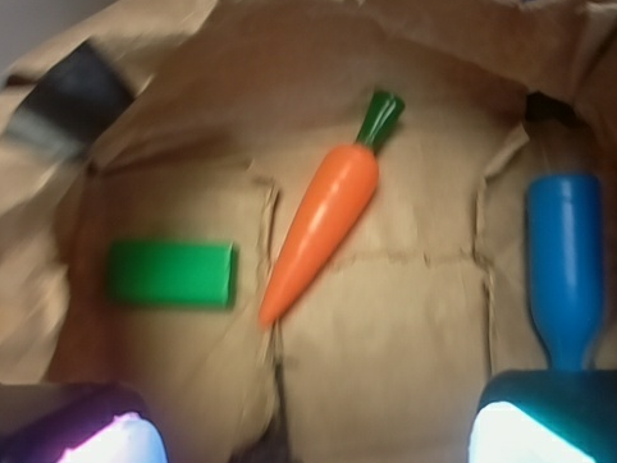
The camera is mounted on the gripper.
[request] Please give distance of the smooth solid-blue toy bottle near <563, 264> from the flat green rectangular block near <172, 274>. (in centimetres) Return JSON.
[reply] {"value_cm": 18.6}
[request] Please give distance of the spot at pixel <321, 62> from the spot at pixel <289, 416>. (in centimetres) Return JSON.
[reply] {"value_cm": 17.2}
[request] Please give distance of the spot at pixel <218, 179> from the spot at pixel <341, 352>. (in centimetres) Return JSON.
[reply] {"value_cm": 10.8}
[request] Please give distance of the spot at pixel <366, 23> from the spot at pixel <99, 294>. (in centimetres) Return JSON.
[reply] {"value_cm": 18.2}
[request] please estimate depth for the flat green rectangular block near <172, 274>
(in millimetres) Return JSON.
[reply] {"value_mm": 206}
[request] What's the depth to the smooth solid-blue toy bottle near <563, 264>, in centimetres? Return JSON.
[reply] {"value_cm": 19.0}
